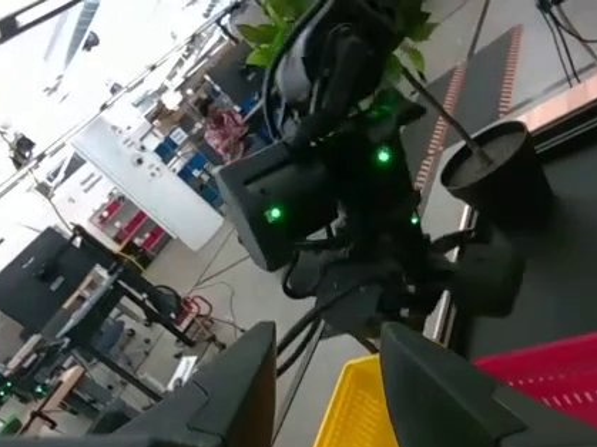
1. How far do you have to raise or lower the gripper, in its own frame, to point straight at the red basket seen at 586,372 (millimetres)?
It's 137 mm down in the gripper's frame.
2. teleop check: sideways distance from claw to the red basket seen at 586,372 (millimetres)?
Close to 210 mm right.
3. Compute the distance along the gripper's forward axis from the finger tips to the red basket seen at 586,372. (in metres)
0.193 m more.
